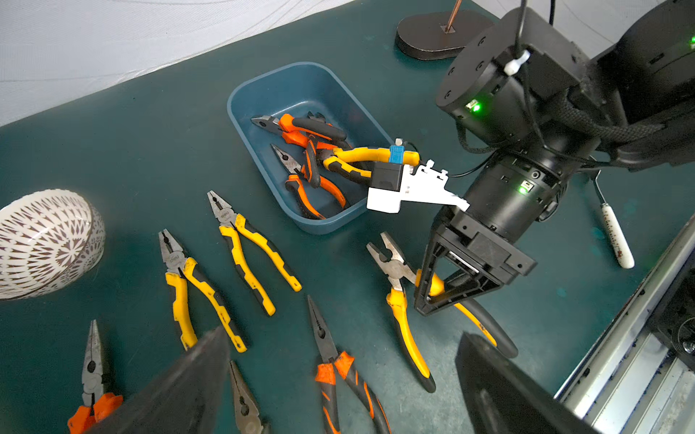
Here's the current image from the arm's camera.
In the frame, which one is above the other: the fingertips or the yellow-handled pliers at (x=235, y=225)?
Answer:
In the frame, the yellow-handled pliers at (x=235, y=225) is above the fingertips.
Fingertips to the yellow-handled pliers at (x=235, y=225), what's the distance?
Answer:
Something like 0.264 m.
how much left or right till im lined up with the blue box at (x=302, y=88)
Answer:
Probably 0.068 m to the left.
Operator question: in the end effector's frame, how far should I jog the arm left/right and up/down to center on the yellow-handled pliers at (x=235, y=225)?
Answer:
It's 0.141 m to the left and 0.071 m down in the gripper's frame.
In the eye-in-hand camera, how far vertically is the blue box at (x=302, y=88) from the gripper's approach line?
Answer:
0.075 m up in the wrist view.
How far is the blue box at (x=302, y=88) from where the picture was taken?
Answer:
About 0.405 m from the camera.
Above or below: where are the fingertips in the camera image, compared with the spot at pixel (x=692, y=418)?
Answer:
In the camera image, the fingertips are above the spot at pixel (x=692, y=418).
